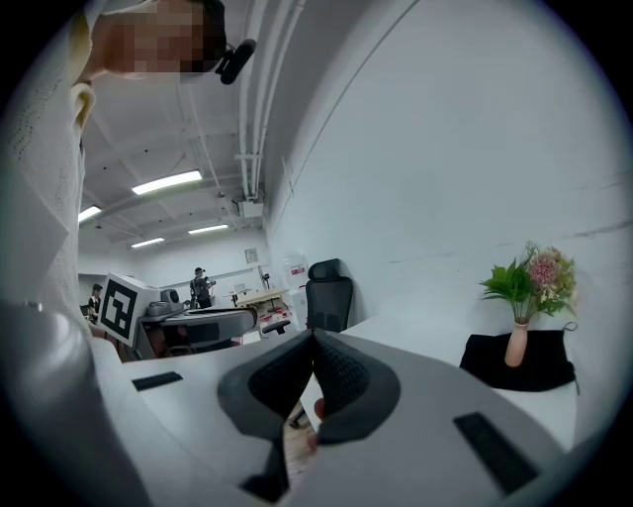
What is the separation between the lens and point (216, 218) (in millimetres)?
4003

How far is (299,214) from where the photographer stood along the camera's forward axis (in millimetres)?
1758

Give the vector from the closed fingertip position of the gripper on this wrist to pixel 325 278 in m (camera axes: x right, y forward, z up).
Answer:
(0.086, 1.064, -0.136)

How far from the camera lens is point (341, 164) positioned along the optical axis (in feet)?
2.94

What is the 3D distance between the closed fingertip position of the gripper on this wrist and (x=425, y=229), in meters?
0.61

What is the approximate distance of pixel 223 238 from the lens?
4.41 metres

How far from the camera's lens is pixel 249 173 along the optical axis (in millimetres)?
2266

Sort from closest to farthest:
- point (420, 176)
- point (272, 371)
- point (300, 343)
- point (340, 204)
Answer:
point (272, 371) → point (300, 343) → point (420, 176) → point (340, 204)

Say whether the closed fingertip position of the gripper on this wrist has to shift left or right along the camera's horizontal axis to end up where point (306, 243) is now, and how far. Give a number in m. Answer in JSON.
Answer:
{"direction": "left", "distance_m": 0.106}

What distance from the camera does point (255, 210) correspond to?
3.54 m

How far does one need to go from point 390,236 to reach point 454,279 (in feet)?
1.13

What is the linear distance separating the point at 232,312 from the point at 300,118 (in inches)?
73.67

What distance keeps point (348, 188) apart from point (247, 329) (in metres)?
0.93

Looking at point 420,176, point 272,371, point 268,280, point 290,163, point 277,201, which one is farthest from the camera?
point 268,280

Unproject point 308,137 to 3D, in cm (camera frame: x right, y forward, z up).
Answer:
(-7.3, 119.9, 111.5)

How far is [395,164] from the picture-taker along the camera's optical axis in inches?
22.10

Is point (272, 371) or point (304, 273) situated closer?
point (272, 371)

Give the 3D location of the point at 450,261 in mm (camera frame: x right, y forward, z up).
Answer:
(487, 432, -25)

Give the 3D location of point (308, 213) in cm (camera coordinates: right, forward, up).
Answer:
(-8.1, 152.5, 43.4)

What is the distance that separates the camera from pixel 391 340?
21.18 inches

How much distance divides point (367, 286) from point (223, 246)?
4.84m

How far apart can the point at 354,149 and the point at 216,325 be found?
3.252ft

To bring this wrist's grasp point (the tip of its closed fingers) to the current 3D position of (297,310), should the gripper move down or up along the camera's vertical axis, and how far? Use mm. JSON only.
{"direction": "down", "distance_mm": 596}

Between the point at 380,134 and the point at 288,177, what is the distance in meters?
1.53

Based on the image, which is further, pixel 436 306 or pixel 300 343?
pixel 436 306

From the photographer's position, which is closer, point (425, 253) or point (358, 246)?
point (425, 253)

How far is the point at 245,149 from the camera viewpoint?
1583 millimetres
